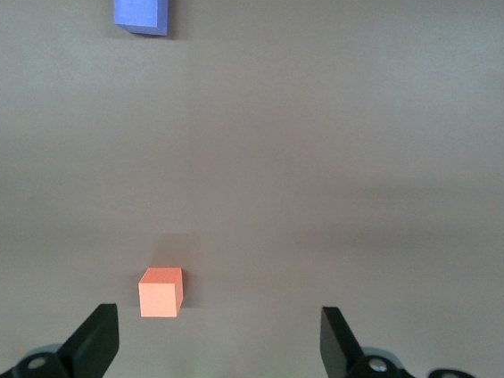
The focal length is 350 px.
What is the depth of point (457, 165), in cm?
57.6
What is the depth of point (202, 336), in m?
0.654
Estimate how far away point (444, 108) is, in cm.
55.4
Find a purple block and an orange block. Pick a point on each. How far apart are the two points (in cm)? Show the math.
Purple block: pixel (141, 5), depth ≈ 46.5 cm
Orange block: pixel (161, 291), depth ≈ 56.8 cm
Offset in the image plane ≈ 41.9 cm
Depth offset = 56.8 - 46.5 = 10.3 cm
Distance = √(offset in the image plane² + depth offset²) = √(41.9² + 10.3²) = 43.1 cm
